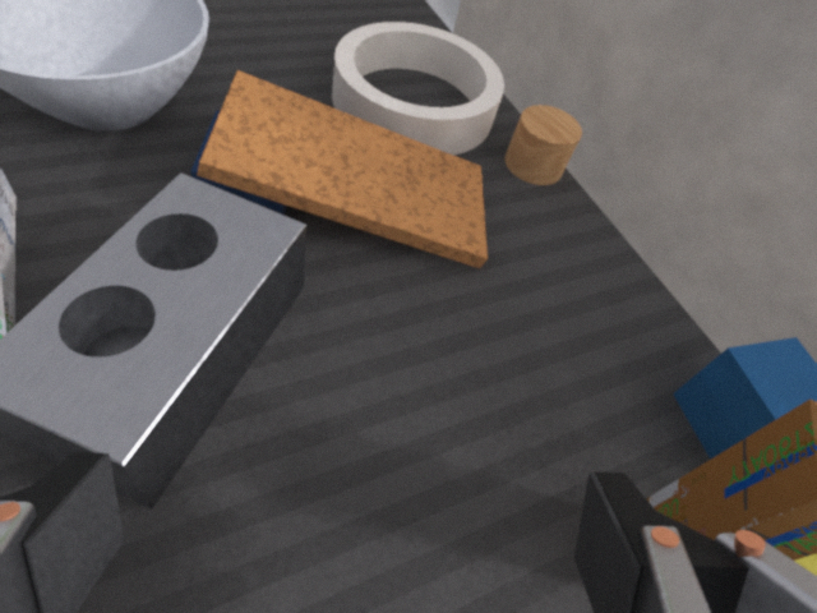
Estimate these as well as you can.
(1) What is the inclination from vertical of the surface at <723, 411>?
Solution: approx. 0°
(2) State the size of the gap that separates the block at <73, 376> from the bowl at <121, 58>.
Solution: approx. 5.4 centimeters
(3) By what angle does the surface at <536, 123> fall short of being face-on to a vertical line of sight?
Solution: approx. 0°
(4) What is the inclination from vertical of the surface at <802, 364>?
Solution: approx. 90°
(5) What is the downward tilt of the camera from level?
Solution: approx. 52°
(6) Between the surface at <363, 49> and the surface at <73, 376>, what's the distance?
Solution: approx. 24.6 centimeters
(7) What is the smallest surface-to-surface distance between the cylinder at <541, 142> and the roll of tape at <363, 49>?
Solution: approx. 1.5 centimeters
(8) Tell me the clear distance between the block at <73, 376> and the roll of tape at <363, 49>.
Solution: approx. 10.6 centimeters
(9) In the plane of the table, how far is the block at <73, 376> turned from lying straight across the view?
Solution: approx. 69°
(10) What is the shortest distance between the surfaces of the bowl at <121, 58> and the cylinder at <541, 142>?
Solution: approx. 15.9 centimeters
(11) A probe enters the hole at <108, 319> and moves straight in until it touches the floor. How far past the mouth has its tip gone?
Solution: approx. 2.3 centimeters
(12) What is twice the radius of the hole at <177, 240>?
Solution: approx. 2.6 centimeters
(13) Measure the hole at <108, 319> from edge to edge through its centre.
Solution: approx. 2.6 centimeters
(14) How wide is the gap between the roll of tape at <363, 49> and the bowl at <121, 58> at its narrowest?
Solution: approx. 6.6 centimeters
